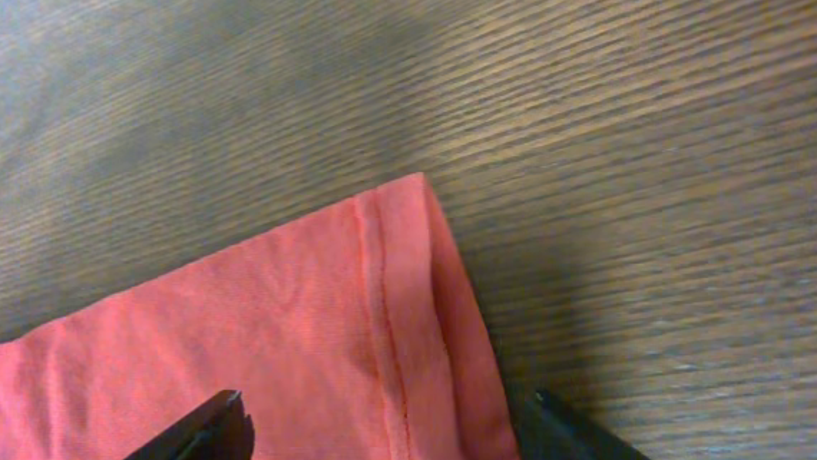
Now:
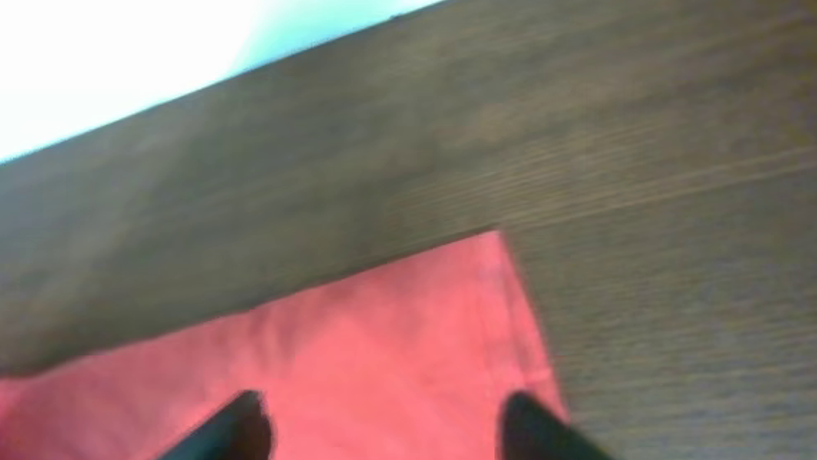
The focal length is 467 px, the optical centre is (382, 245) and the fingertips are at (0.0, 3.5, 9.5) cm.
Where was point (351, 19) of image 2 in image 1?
out of view
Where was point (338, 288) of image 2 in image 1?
[153, 291]
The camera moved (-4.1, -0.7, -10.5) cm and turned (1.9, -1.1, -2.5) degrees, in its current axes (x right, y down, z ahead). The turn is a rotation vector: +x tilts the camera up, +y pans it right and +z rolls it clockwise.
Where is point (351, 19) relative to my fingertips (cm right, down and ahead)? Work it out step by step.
Match in image 1: out of view, so can't triangulate
Depth by eye: about 27.5 cm
Right of the camera = (x - centre x) * depth / focal length = (351 - 382) * 27.5 / 467 = -1.8 cm
Down from the camera = (y - centre y) * depth / focal length = (19 - 245) * 27.5 / 467 = -13.3 cm
Offset = (right, down, depth) - fingertips = (-1.8, -13.3, 27.5) - (0.0, 3.5, 9.5) = (-1.8, -16.8, 18.0) cm
Would the fingertips close on that exact spot? no
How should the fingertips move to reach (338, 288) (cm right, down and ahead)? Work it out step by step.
Match in image 1: (153, 291)
Lens distortion: small
Without the rotation = (153, 291) rotated by (-1.9, 1.1, 2.5) degrees = (161, 296)
Parallax in x = 161 - 338 = -177 px
Pixels from centre = 161 - 382 = -221 px
Depth = (focal length * move right - pixels from centre * move ahead) / parallax = (467 * (-4.1) - (-221) * (-10.5)) / (-177) = (-1914.7 - 2320.5) / (-177) = -4235.2 / (-177) = 23.9 cm
Right of the camera = (x - centre x) * depth / focal length = (338 - 382) * 23.9 / 467 = -2.3 cm
Down from the camera = (y - centre y) * depth / focal length = (288 - 245) * 23.9 / 467 = 2.2 cm
Offset = (right, down, depth) - fingertips = (-2.3, 2.2, 23.9) - (0.0, 3.5, 9.5) = (-2.3, -1.3, 14.4) cm
Would the fingertips close on that exact spot? no
